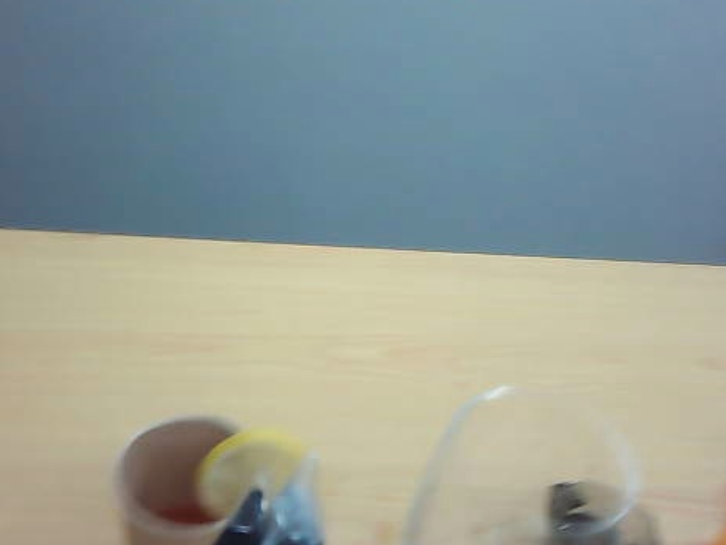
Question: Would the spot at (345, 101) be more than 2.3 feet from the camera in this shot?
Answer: Yes

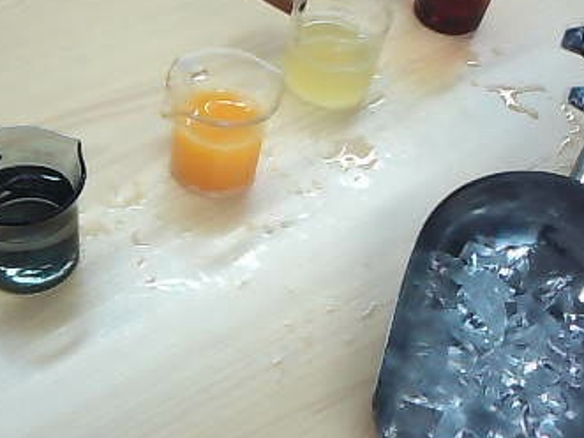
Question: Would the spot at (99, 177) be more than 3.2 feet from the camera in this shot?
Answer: No

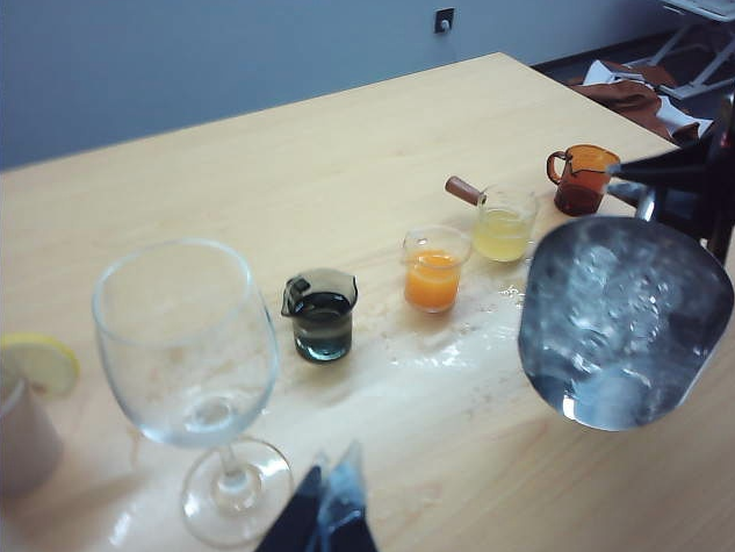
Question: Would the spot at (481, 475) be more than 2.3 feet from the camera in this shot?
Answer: No

